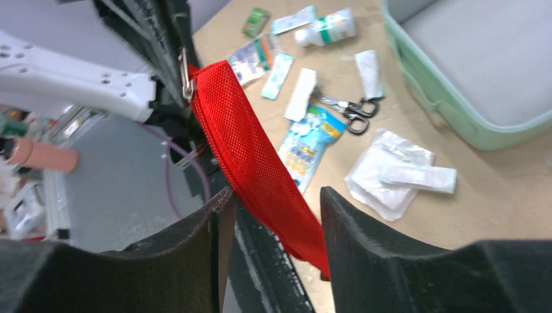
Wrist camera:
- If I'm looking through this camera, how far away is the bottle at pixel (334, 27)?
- Around 46.0 centimetres.
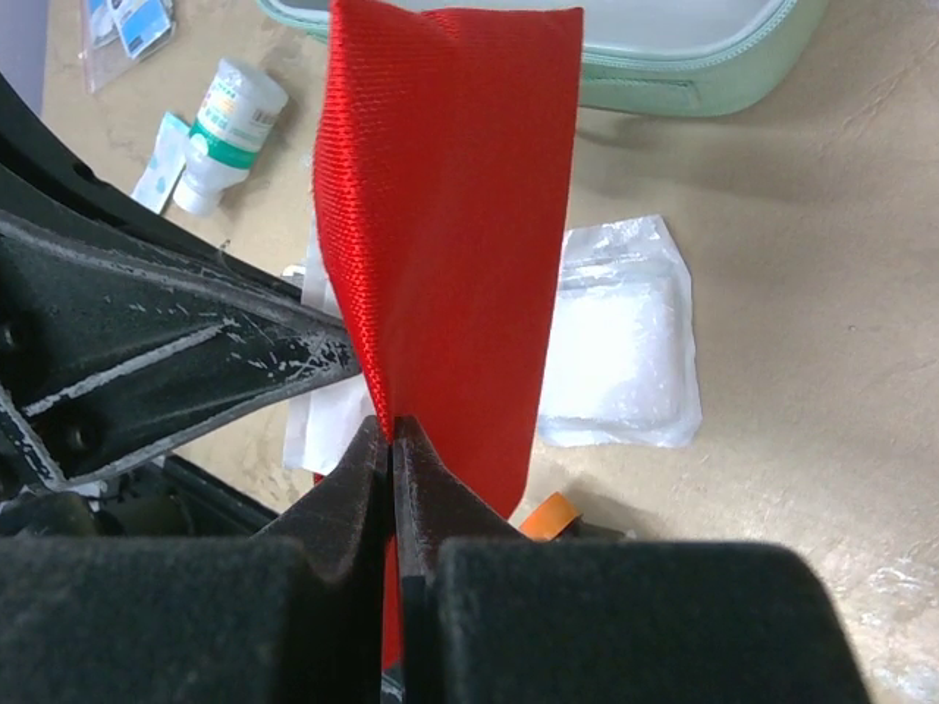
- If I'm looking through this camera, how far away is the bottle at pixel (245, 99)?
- Around 38.4 centimetres.
